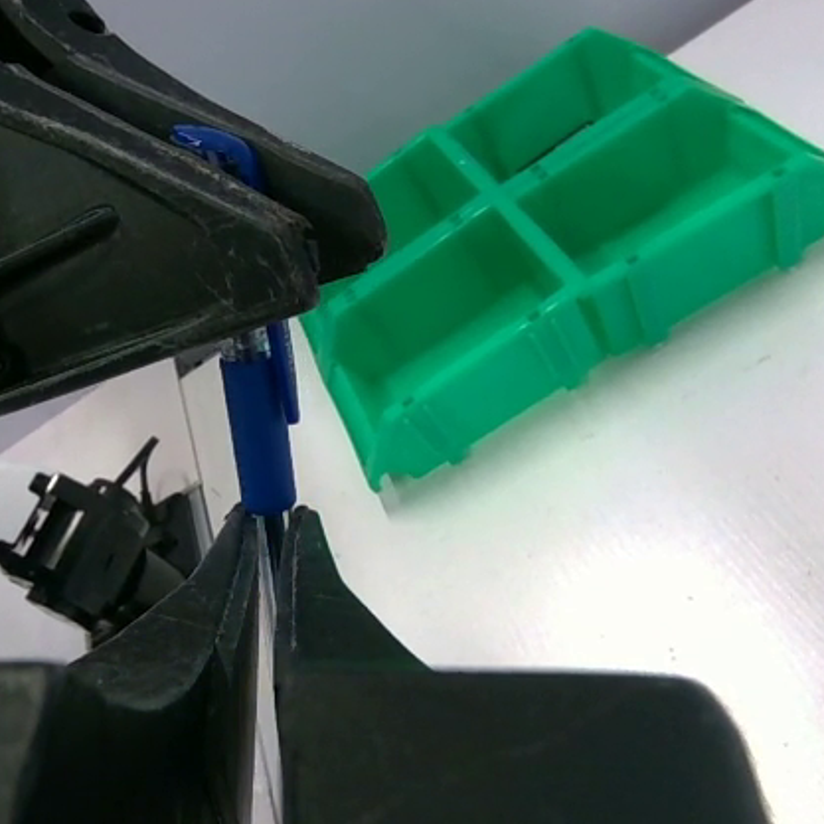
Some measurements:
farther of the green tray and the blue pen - the green tray
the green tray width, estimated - 332mm
